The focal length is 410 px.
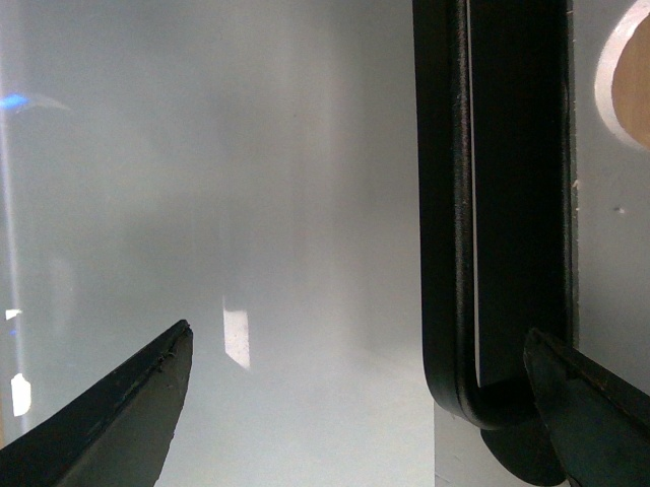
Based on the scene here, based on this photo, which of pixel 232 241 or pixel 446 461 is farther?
pixel 232 241

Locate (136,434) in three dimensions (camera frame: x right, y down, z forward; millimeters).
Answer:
(-35, 35, 75)

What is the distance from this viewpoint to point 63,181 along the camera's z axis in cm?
19.6

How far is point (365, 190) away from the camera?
0.925 ft

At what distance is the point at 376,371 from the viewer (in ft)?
0.955

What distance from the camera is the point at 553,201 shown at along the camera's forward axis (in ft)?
0.348

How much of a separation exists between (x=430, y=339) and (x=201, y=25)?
21.6cm

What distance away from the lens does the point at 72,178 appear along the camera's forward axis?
19.8cm

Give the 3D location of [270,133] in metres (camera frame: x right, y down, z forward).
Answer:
(-0.034, -0.071, 0.248)

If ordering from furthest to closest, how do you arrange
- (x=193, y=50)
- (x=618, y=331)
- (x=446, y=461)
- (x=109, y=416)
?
1. (x=193, y=50)
2. (x=446, y=461)
3. (x=618, y=331)
4. (x=109, y=416)

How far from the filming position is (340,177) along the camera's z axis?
0.894ft

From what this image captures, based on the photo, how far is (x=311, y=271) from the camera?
0.865 feet

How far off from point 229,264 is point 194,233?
0.087 feet

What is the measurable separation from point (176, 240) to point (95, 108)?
0.077 meters

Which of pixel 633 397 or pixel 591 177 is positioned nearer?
pixel 633 397

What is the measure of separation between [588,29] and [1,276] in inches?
9.47

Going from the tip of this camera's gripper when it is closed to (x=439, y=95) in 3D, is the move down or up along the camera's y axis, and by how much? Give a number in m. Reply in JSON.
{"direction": "up", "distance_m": 0.058}

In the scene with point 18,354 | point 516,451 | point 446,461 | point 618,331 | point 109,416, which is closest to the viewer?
point 109,416

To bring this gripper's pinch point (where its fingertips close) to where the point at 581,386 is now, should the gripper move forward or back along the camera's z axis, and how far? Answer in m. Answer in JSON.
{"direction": "back", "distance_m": 0.020}

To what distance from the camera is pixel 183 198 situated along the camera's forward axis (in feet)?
0.731

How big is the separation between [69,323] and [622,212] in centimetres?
22.6

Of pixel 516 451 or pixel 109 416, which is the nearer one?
pixel 109 416

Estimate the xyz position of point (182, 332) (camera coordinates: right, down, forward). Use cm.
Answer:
(-3.3, 1.9, 9.3)

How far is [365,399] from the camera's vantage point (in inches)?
11.30

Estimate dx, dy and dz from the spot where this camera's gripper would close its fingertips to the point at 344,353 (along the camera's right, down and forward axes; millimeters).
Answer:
(5, 50, 177)

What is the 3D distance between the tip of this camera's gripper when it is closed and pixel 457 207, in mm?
40

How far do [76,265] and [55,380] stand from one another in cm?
5.7
